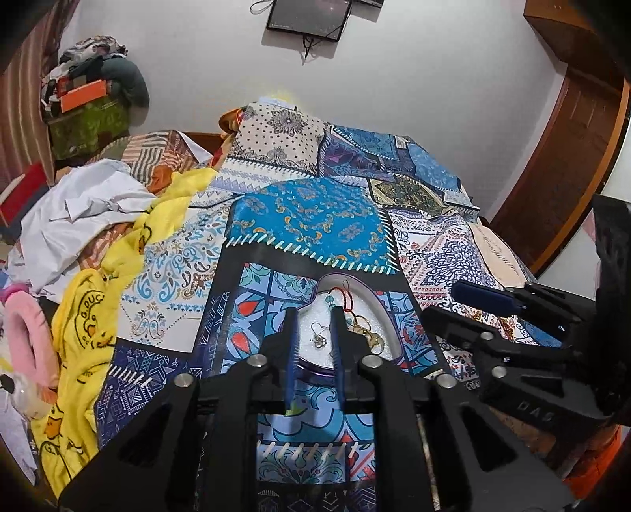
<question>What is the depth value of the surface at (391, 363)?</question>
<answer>Roughly 7.6 cm.</answer>
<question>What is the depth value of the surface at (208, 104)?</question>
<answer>Roughly 116.9 cm.</answer>
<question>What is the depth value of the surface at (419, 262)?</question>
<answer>Roughly 31.1 cm.</answer>
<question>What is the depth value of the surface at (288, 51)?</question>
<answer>Roughly 100.1 cm.</answer>
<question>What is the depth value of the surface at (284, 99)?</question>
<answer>Roughly 122.4 cm.</answer>
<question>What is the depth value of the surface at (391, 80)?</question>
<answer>Roughly 115.1 cm.</answer>
